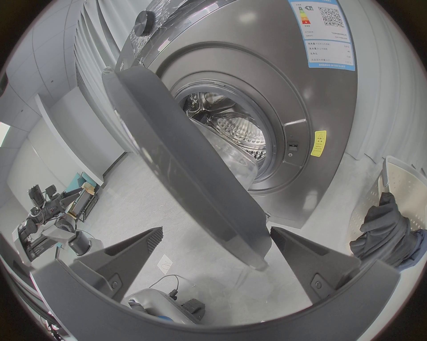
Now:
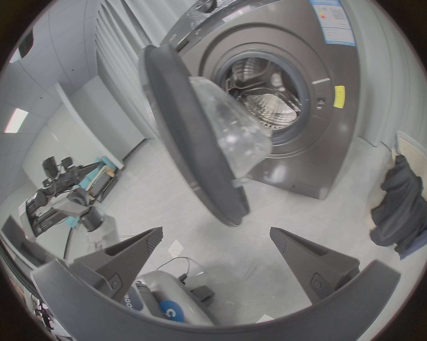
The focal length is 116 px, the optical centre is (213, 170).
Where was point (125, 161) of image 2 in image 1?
[106, 176]
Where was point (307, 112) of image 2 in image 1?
[275, 158]
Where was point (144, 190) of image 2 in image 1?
[124, 212]
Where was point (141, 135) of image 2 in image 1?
[121, 148]
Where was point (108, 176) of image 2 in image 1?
[88, 194]
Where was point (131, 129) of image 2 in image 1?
[111, 143]
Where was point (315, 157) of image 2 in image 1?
[286, 197]
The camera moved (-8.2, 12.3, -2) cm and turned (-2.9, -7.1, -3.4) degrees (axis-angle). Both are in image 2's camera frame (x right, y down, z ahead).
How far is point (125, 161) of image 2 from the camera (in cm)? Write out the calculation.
Match in image 1: (106, 176)
Lens distortion: too large to triangulate
Depth by eye ≈ 262.1 cm
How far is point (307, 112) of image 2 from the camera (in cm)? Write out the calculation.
Match in image 1: (275, 158)
Lens distortion: too large to triangulate
Depth by eye ≈ 23.1 cm
